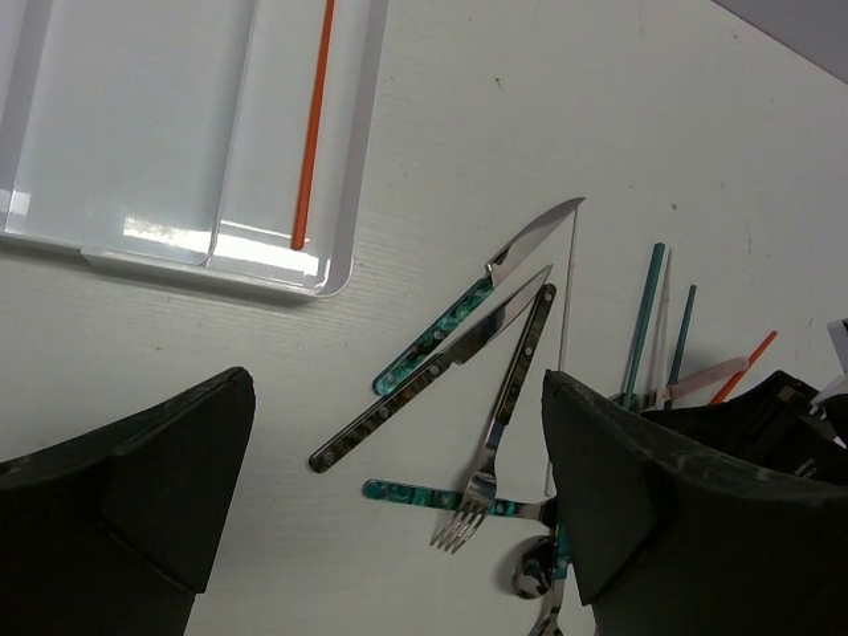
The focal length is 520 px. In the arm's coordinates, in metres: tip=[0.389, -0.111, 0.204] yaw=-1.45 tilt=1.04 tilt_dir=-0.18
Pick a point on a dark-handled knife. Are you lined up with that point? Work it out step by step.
Dark-handled knife: pixel (424, 376)
Going straight down, the gripper lands at: (269, 372)
Error right in the image: about 0.102 m
Error up in the image: about -0.003 m
Image right, in the arm's axes = (cos(yaw), sin(yaw)) = (cos(-1.45), sin(-1.45)) = (0.121, -0.993)
Image up, in the arm's axes = (-sin(yaw), cos(yaw)) = (0.993, 0.121)
Move = error right * image right + error up * image up = 0.102 * (0.121, -0.993) + (-0.003) * (0.993, 0.121) = (0.009, -0.102) m
New position = tip + move = (0.389, -0.111) + (0.009, -0.102) = (0.398, -0.213) m
Distance to move = sqrt(0.009^2 + (-0.102)^2) = 0.102 m
Lined up (within 0.02 m)? 0.102 >= 0.02, so no
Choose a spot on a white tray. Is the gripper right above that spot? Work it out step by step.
White tray: pixel (133, 119)
Going straight down, the gripper lands at: (269, 372)
Error right in the image: about -0.080 m
Error up in the image: about 0.143 m
Image right, in the arm's axes = (cos(yaw), sin(yaw)) = (cos(-1.45), sin(-1.45)) = (0.121, -0.993)
Image up, in the arm's axes = (-sin(yaw), cos(yaw)) = (0.993, 0.121)
Move = error right * image right + error up * image up = -0.080 * (0.121, -0.993) + 0.143 * (0.993, 0.121) = (0.132, 0.097) m
New position = tip + move = (0.389, -0.111) + (0.132, 0.097) = (0.521, -0.014) m
Distance to move = sqrt(0.132^2 + 0.097^2) = 0.164 m
Lined up (within 0.02 m)? 0.164 >= 0.02, so no
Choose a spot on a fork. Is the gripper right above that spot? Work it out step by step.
Fork: pixel (510, 398)
Going straight down, the gripper lands at: (269, 372)
Error right in the image: about 0.172 m
Error up in the image: about -0.020 m
Image right, in the arm's axes = (cos(yaw), sin(yaw)) = (cos(-1.45), sin(-1.45)) = (0.121, -0.993)
Image up, in the arm's axes = (-sin(yaw), cos(yaw)) = (0.993, 0.121)
Move = error right * image right + error up * image up = 0.172 * (0.121, -0.993) + (-0.020) * (0.993, 0.121) = (0.001, -0.173) m
New position = tip + move = (0.389, -0.111) + (0.001, -0.173) = (0.390, -0.284) m
Distance to move = sqrt(0.001^2 + (-0.173)^2) = 0.173 m
Lined up (within 0.02 m)? 0.173 >= 0.02, so no
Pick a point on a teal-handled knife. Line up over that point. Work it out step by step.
Teal-handled knife: pixel (437, 331)
Going straight down, the gripper lands at: (269, 372)
Error right in the image: about 0.112 m
Error up in the image: about 0.028 m
Image right, in the arm's axes = (cos(yaw), sin(yaw)) = (cos(-1.45), sin(-1.45)) = (0.121, -0.993)
Image up, in the arm's axes = (-sin(yaw), cos(yaw)) = (0.993, 0.121)
Move = error right * image right + error up * image up = 0.112 * (0.121, -0.993) + 0.028 * (0.993, 0.121) = (0.041, -0.108) m
New position = tip + move = (0.389, -0.111) + (0.041, -0.108) = (0.430, -0.219) m
Distance to move = sqrt(0.041^2 + (-0.108)^2) = 0.116 m
Lined up before the move (within 0.02 m)? 0.116 >= 0.02, so no
